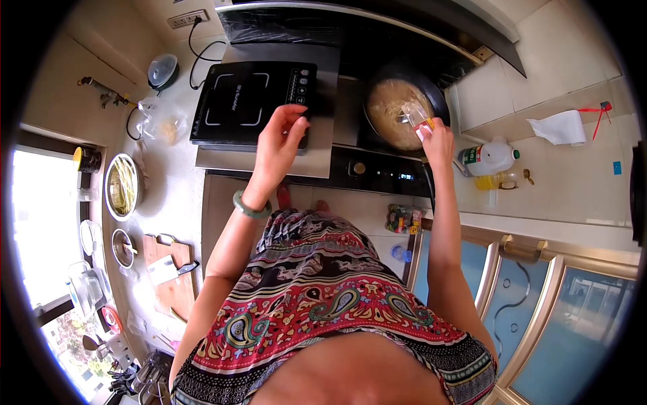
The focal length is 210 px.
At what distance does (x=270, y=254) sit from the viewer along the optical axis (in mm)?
348

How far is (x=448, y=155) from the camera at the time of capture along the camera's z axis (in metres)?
0.391

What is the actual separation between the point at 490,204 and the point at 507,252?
0.254 metres

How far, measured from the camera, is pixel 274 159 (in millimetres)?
287

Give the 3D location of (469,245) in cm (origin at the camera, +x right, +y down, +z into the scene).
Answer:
(76.4, 27.8, 93.0)

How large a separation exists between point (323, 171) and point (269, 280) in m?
0.379

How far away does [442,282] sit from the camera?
32.6 cm

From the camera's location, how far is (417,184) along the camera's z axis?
821 millimetres

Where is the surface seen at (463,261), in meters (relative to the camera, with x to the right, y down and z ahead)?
(0.749, 0.373, 0.943)

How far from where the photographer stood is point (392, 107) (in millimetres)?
631

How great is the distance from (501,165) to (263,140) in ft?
2.346

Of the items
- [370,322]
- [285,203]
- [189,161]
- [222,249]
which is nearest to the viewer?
[370,322]

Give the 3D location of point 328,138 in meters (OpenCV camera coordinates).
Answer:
(-0.005, -0.166, 0.601)

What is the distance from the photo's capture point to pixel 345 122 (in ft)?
2.375

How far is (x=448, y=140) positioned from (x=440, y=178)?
3.44 inches

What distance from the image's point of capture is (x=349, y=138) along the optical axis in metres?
0.727

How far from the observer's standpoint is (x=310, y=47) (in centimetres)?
58.6

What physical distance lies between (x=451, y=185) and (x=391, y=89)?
1.392 ft

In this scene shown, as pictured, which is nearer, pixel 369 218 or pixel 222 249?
pixel 222 249

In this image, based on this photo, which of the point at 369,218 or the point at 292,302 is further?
the point at 369,218

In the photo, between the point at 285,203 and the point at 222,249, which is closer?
the point at 222,249

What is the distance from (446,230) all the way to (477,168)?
1.364 feet

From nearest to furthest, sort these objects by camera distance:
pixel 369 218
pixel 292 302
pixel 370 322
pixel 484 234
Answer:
pixel 370 322
pixel 292 302
pixel 484 234
pixel 369 218
